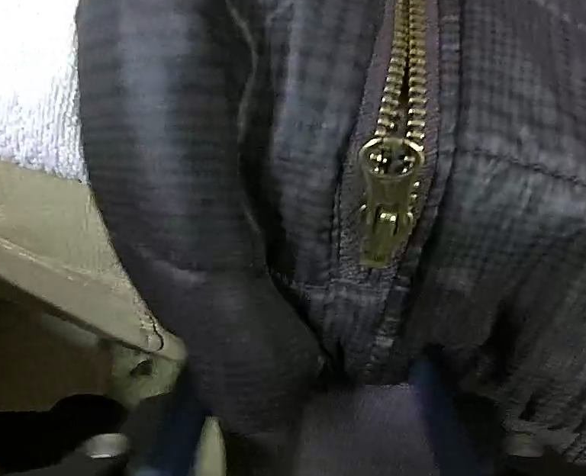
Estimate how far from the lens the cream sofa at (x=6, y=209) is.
14.8 cm

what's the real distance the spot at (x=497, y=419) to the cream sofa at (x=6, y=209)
16.7 cm

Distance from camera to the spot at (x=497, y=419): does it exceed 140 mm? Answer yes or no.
No

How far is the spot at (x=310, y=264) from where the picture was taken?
9.9 cm

